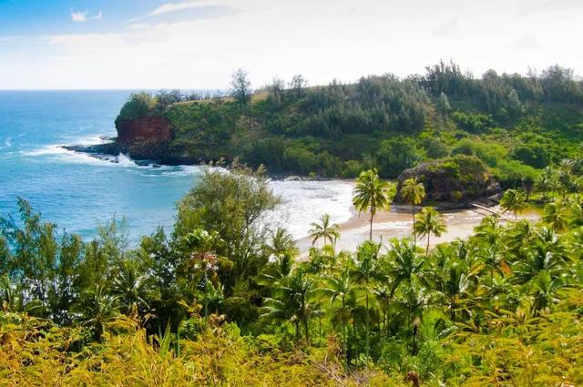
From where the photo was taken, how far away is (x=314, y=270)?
41250mm

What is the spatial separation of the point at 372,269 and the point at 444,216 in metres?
48.5

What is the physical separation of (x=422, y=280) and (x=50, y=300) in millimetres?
25799

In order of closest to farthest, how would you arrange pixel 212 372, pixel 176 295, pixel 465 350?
1. pixel 465 350
2. pixel 212 372
3. pixel 176 295

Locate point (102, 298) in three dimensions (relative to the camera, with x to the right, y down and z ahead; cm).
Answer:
(-1249, 692, 3344)

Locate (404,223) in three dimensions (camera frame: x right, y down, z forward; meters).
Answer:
(16.84, 4.46, 75.12)

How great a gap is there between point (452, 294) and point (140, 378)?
27.9 metres

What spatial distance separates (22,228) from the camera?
2670 inches

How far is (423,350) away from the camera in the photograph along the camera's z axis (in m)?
34.3

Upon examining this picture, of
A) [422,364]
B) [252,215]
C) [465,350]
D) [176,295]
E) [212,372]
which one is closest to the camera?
[465,350]

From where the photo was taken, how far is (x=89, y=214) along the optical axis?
78562 mm

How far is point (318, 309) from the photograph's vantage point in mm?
35938

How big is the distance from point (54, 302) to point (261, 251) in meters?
17.7

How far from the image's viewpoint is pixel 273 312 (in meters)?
34.2

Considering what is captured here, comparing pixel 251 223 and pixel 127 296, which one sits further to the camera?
pixel 251 223

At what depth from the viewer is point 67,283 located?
37219 mm

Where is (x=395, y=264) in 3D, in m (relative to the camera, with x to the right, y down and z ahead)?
(7.22, 4.92, 35.03)

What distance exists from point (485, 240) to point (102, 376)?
40.8 m

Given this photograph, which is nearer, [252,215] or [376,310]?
[376,310]

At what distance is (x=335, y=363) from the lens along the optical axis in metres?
13.7

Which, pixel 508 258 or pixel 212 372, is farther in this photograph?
pixel 508 258

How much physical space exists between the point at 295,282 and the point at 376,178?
830 inches

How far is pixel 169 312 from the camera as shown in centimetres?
4038
